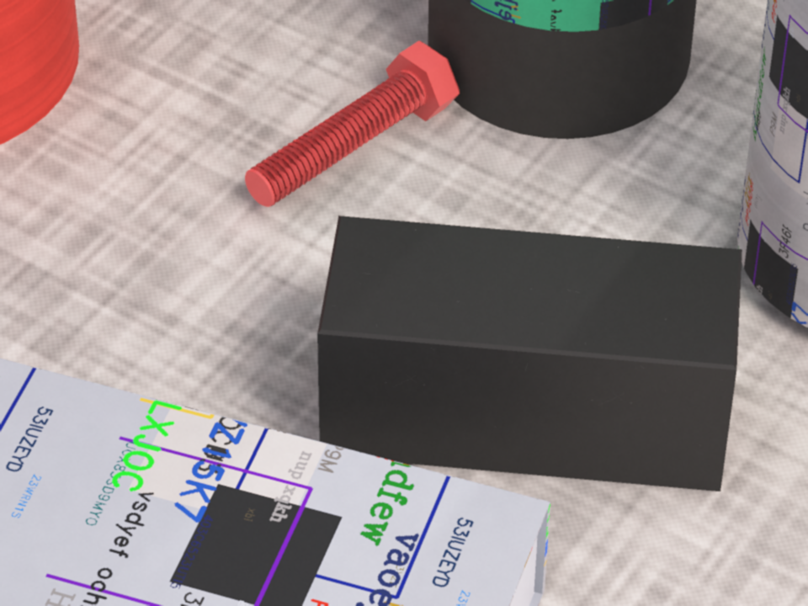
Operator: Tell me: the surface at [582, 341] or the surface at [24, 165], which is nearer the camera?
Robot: surface at [582, 341]
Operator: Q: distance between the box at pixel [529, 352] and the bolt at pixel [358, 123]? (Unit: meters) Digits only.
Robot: 0.126
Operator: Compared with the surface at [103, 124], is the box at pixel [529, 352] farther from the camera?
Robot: no
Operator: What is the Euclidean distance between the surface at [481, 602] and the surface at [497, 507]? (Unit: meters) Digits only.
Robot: 0.028
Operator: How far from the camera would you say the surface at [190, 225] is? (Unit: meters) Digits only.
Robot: 0.802
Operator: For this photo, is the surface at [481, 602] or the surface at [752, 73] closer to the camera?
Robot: surface at [481, 602]
